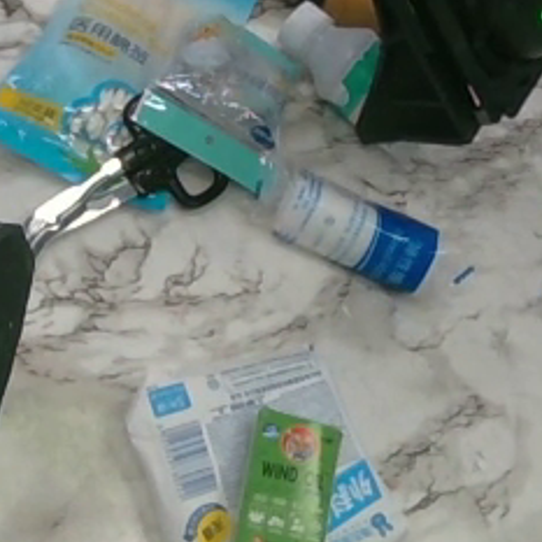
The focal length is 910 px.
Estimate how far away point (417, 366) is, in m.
0.44
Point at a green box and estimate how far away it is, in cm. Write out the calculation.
Position in the image: (296, 450)
Edge pixels: (242, 487), (329, 504)
Size in pixels = √((329 − 242)² + (504 − 487)²) = 89 px
Real size ≈ 3.4 cm
Distance = focal length × real size / size in pixels = 910 × 3.4 / 89 = 34.8 cm
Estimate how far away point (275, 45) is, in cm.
51.9
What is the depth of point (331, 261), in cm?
45.5
